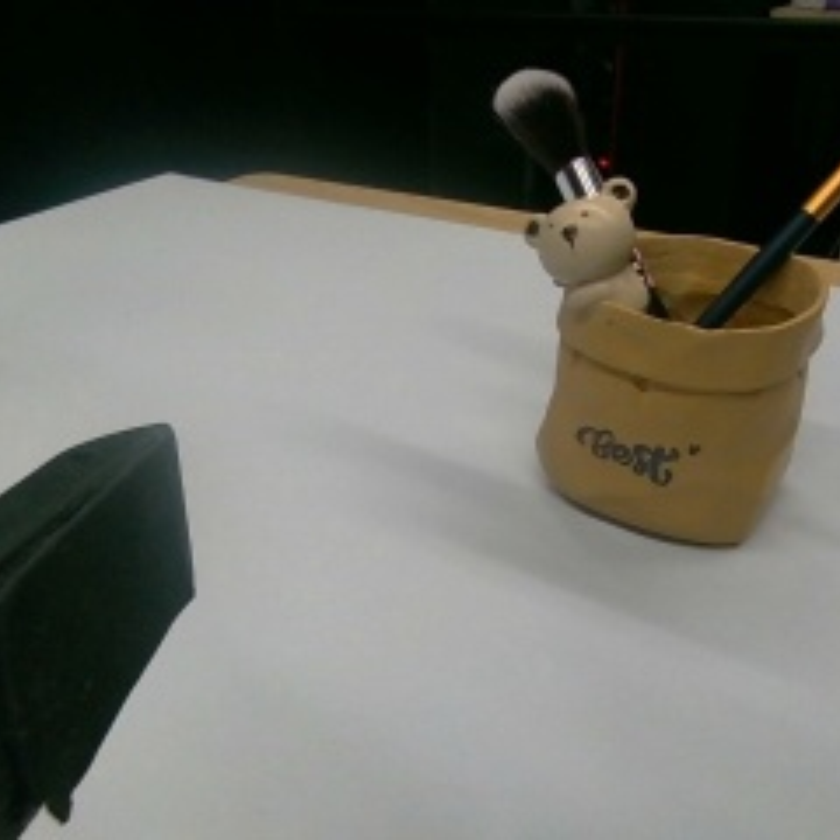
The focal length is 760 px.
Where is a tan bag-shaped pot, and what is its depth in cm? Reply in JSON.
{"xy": [666, 432], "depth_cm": 21.9}
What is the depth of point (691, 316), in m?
0.263
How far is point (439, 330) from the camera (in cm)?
38.5
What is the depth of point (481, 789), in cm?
17.7
